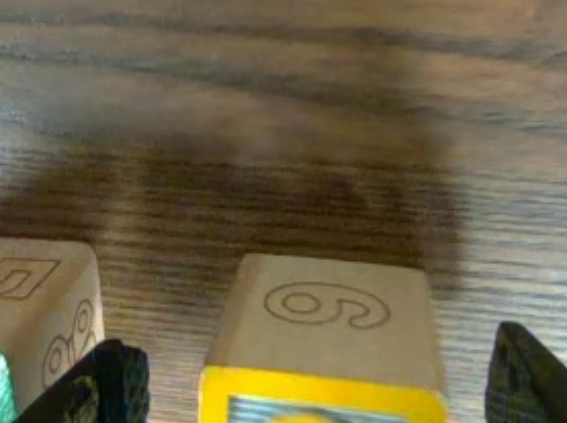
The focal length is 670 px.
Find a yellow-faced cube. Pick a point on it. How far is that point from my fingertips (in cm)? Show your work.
Where the fingertips would meet: pixel (288, 375), depth ≈ 9.5 cm
Yellow-faced cube: pixel (322, 377), depth ≈ 8.0 cm
Forward = object depth − fingertip depth = 8.0 − 9.5 = -1.5 cm
Right of the fingertips ≈ 0.4 cm
Down from the fingertips ≈ -0.5 cm
Straight-line distance = √(forward² + right² + down²) = √((-1.5)² + 0.4² + (-0.5)²) = 1.6 cm
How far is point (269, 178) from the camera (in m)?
0.106
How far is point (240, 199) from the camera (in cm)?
10.7
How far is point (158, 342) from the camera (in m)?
0.117
